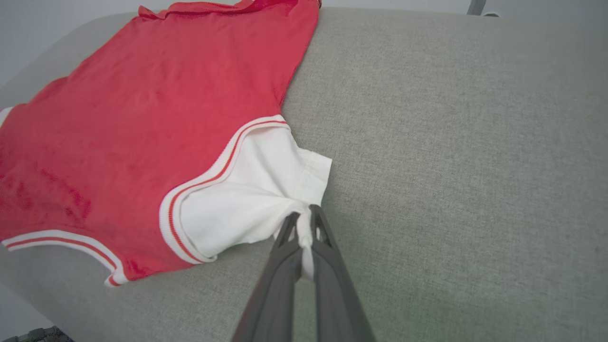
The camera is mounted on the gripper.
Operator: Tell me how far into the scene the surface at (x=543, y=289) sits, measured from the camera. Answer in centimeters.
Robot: Approximately 13 cm
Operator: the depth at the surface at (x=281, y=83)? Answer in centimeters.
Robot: Approximately 24 cm
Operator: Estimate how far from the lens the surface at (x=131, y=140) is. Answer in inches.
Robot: Approximately 9 in
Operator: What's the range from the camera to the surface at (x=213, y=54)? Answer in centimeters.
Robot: Approximately 28 cm
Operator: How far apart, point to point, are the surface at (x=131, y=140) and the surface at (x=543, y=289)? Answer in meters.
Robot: Approximately 0.34 m
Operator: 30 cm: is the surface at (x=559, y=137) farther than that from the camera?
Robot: No
